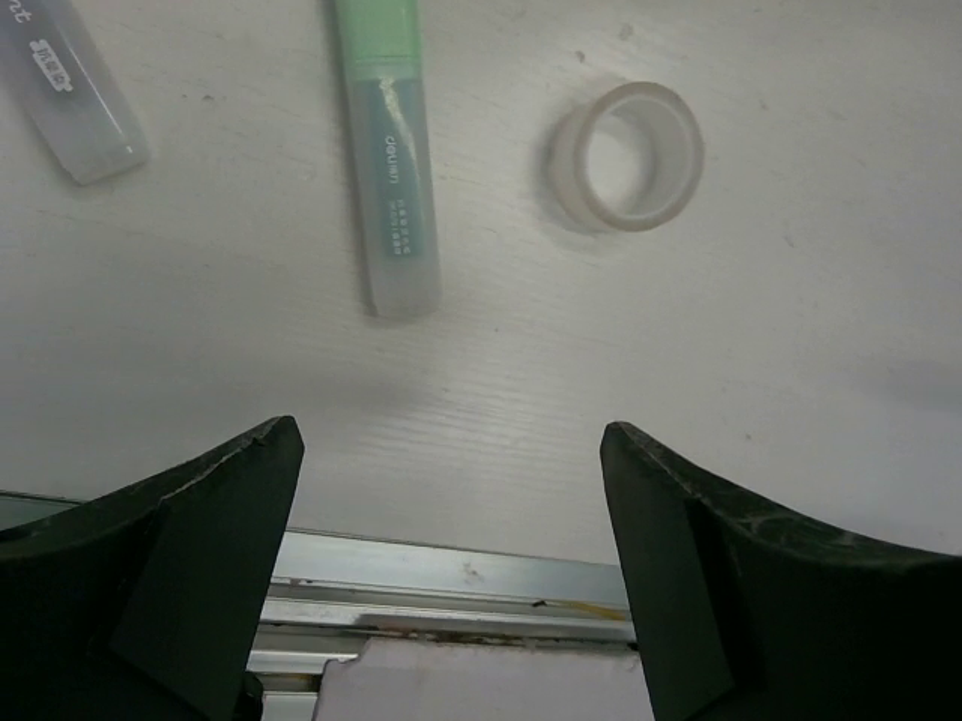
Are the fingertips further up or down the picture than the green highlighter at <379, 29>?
Down
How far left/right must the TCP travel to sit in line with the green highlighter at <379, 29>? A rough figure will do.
0.02 metres to the left
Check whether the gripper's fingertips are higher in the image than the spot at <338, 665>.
Yes
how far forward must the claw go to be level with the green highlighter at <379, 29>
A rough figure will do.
Approximately 0.10 metres
